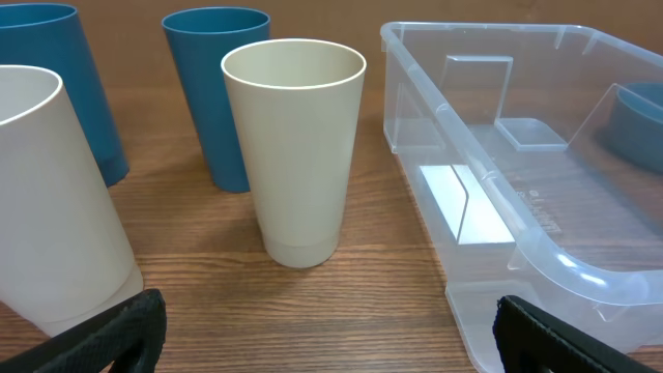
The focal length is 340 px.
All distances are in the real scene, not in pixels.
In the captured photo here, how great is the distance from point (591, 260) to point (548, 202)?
7.9 cm

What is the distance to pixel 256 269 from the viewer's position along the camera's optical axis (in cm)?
28.8

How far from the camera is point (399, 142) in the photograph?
40.8 cm

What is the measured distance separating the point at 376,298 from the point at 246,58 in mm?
205

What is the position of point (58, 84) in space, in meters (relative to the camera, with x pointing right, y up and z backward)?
(-0.148, 0.055, -0.179)

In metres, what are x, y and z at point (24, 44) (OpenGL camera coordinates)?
(-0.235, 0.109, -0.254)

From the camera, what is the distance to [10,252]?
16.7 cm

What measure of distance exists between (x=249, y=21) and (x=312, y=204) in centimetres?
19.0

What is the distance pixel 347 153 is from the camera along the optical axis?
0.763 feet

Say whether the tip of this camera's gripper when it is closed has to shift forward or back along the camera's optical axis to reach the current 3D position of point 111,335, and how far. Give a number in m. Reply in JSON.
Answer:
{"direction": "back", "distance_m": 0.023}

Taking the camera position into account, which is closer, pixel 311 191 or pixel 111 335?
pixel 111 335

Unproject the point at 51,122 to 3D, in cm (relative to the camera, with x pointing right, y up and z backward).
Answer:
(-13.6, 3.1, -16.0)

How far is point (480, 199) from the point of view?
20.2 cm

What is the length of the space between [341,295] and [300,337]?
46 millimetres

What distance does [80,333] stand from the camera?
6.7cm

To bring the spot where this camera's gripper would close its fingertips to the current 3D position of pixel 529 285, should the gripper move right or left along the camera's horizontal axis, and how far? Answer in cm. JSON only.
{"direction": "right", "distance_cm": 9.9}

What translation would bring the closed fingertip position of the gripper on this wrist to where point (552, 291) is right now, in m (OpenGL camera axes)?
(0.102, -0.014, -0.058)

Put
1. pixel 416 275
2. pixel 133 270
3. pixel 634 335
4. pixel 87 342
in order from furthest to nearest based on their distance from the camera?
pixel 416 275 > pixel 133 270 > pixel 634 335 > pixel 87 342

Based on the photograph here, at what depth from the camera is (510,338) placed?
8.8 cm

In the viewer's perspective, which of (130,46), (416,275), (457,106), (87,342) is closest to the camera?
(87,342)

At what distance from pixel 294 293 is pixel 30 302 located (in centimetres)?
16.5

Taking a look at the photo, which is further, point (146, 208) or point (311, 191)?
point (146, 208)

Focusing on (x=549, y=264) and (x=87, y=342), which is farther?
(x=549, y=264)

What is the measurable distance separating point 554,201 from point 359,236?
0.224 meters

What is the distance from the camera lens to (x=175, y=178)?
0.382 m

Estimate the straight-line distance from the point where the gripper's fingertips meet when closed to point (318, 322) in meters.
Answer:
0.171

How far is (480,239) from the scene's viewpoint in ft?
0.693
